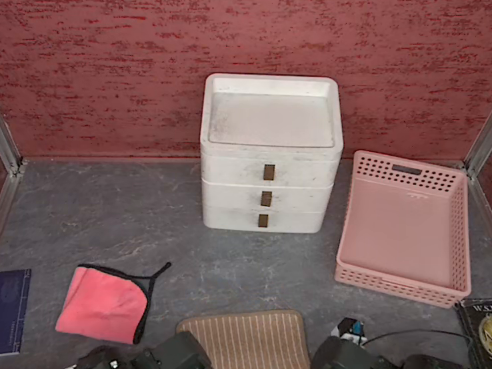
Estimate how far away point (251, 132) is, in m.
0.94
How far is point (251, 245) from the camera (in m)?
1.08
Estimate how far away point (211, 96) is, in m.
0.98
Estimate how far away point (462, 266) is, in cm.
96.8
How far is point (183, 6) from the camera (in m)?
0.94
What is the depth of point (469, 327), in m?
0.94
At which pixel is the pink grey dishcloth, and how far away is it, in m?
(101, 304), 0.957 m
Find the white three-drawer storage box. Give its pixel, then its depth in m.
(271, 145), 0.915 m
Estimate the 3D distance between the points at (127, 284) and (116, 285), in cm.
2.1
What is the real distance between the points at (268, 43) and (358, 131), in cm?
34.3
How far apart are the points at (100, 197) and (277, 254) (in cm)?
44.4
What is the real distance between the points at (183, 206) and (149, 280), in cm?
21.6
